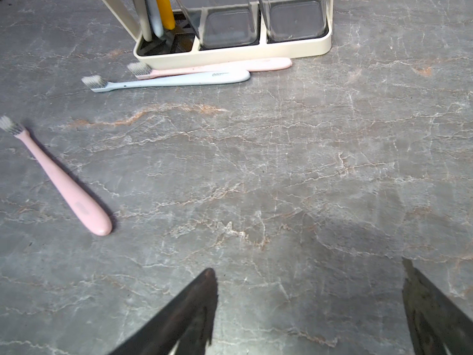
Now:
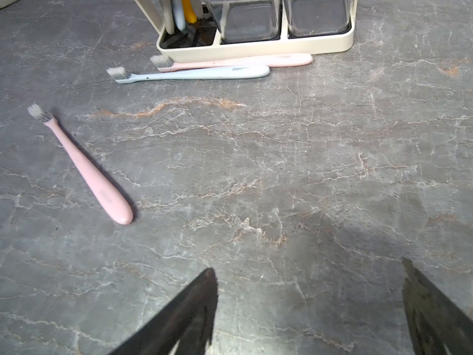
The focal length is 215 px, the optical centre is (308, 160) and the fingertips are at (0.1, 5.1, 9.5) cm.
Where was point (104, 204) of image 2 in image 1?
[81, 216]
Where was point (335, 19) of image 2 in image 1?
[313, 23]
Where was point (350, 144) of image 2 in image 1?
[330, 144]
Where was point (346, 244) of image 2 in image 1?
[328, 242]
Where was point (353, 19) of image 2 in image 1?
[330, 23]
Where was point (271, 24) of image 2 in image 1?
[250, 29]
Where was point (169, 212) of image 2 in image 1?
[149, 220]
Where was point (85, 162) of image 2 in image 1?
[60, 174]
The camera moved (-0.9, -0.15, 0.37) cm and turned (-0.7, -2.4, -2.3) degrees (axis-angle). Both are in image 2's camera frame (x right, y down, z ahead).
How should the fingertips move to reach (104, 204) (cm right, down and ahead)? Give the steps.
Same point in image 1: (81, 216)
Lens distortion: small
Without the rotation = (81, 216) rotated by (0.7, 2.4, 2.3) degrees = (98, 202)
Shift in x = 98 - 104 = -6 px, too small to triangulate
Depth ≈ 18.9 cm
Right of the camera ≈ -18.0 cm
Down from the camera ≈ 3.6 cm
Offset = (right, down, depth) - fingertips = (-18.0, 3.6, 18.9) - (0.1, 5.1, 9.5) = (-18.1, -1.5, 9.4) cm
Between the fingers? no
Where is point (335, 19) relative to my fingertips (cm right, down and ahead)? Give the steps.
Same point in image 1: (313, 23)
Lens distortion: small
Without the rotation = (313, 23) rotated by (0.7, 2.4, 2.3) degrees = (328, 19)
Shift in x = 328 - 335 = -7 px, too small to triangulate
Depth ≈ 24.1 cm
Right of the camera ≈ 3.0 cm
Down from the camera ≈ -14.7 cm
Offset = (right, down, depth) - fingertips = (3.0, -14.7, 24.1) - (0.1, 5.1, 9.5) = (2.9, -19.8, 14.6) cm
Between the fingers? no
